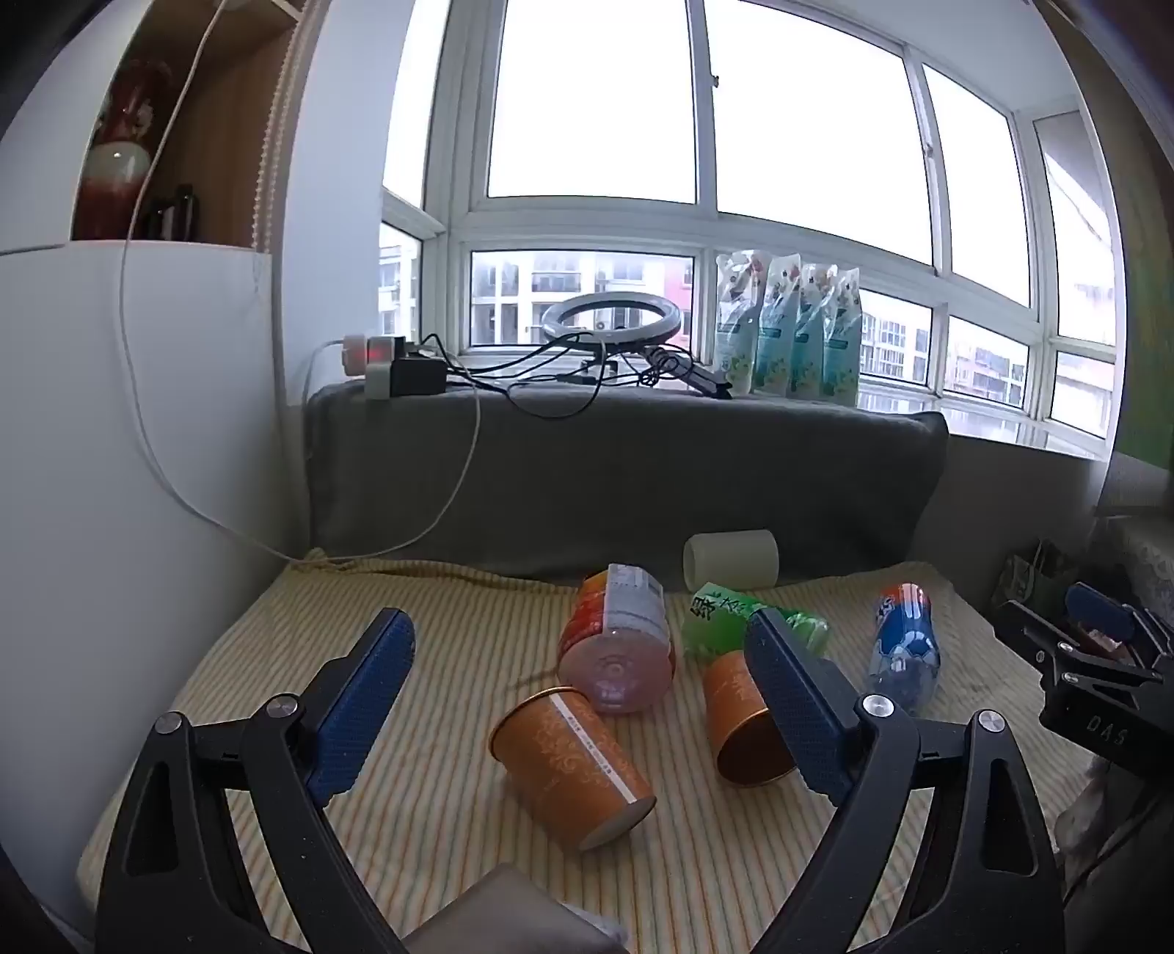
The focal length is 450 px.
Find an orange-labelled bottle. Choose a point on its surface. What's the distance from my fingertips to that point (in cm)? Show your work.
Where the fingertips would meet: pixel (578, 605), depth ≈ 13.1 cm
Orange-labelled bottle: pixel (621, 646), depth ≈ 28.2 cm
Forward = object depth − fingertip depth = 28.2 − 13.1 = 15.1 cm
Right of the fingertips ≈ 2.8 cm
Down from the fingertips ≈ 6.9 cm
Straight-line distance = √(forward² + right² + down²) = √(15.1² + 2.8² + 6.9²) = 16.8 cm
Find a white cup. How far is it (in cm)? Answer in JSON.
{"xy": [731, 558], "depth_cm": 46.2}
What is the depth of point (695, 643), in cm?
35.5
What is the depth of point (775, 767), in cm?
23.2
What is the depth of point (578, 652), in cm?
28.6
